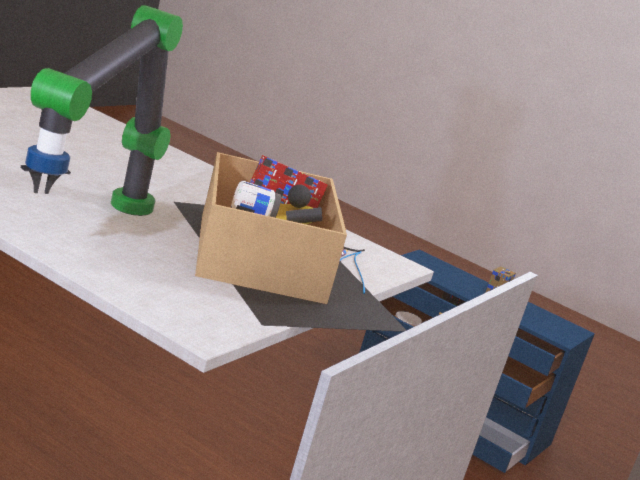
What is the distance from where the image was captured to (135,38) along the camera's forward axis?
2168 millimetres

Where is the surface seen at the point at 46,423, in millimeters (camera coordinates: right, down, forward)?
(-872, 585, 3216)

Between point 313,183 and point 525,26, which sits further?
point 525,26

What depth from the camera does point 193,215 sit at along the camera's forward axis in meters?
2.555

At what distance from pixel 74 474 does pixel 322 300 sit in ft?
3.943

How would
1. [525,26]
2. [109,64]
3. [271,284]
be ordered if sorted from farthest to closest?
1. [525,26]
2. [271,284]
3. [109,64]

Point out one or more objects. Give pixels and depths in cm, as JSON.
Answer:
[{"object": "cylinder", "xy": [305, 215], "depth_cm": 229.7}, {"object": "box", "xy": [286, 180], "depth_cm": 246.9}]

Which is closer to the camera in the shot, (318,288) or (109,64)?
(109,64)

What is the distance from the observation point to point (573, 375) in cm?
380.0

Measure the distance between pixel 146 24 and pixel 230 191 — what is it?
508 mm

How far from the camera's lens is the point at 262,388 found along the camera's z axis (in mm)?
3789

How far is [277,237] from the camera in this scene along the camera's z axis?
2187 millimetres

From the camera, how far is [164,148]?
96.31 inches

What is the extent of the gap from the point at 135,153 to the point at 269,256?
18.35 inches

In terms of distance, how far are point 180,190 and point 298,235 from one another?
2.058 ft

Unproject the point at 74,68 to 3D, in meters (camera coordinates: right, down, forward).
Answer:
(-0.491, -0.343, 2.017)

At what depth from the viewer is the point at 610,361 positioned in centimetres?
493.4

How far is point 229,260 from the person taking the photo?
2.199m
